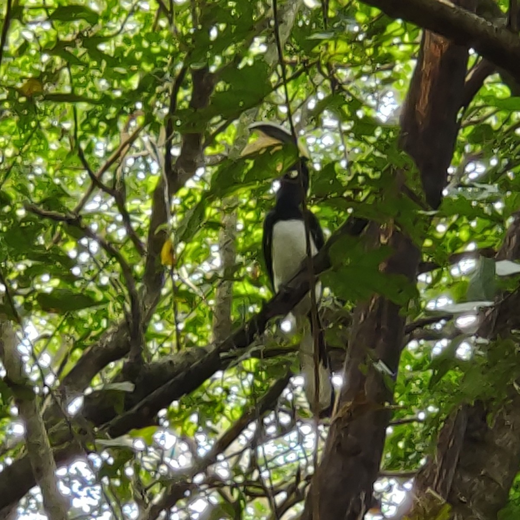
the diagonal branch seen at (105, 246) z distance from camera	269cm
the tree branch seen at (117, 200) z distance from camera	272cm
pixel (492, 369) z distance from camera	207cm
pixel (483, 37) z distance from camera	208cm
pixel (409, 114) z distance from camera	270cm
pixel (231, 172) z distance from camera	185cm
